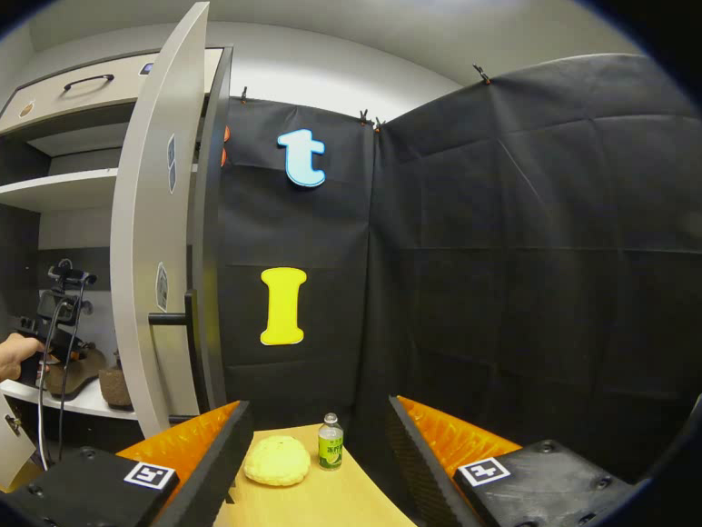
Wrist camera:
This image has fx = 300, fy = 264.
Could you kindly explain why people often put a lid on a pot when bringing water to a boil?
A lid traps heat and steam, so the water boils faster and uses less energy.

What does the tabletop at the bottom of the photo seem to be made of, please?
Wood or a wood-like material

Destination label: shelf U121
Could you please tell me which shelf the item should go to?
Shelf U121

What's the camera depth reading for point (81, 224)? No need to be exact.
50 centimetres

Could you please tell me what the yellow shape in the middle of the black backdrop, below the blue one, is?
A letter I

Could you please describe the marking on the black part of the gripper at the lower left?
It has a square black-and-white marker printed on a white label.

